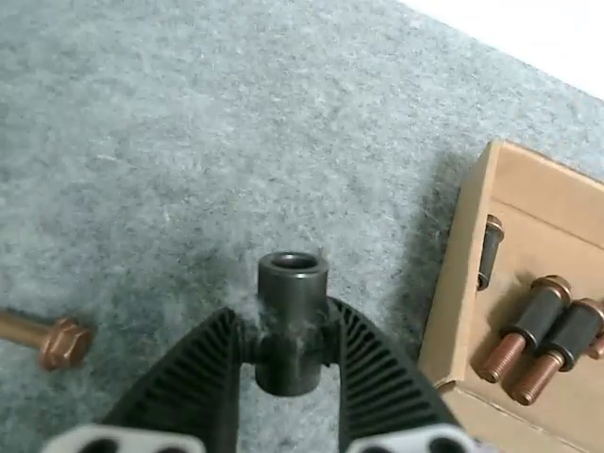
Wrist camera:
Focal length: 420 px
Judge whether the black sleeve seen at [293, 316] lies more than 5cm away from the camera. Yes.
How much distance separates the camera from pixel [353, 325] in centimetres? Round it. Estimated at 12cm.
Which lies at the greater depth: pixel [323, 239] or pixel [426, 121]? Pixel [426, 121] is farther.
Pixel [550, 420] or pixel [385, 40], farther from camera? That would be pixel [385, 40].
how far away is the black sleeve seen at [293, 316] from pixel [385, 40]
(in centimetres) Round it. I get 31cm.
Tell which is farther away: pixel [192, 75] or pixel [56, 267]. My answer is pixel [192, 75].
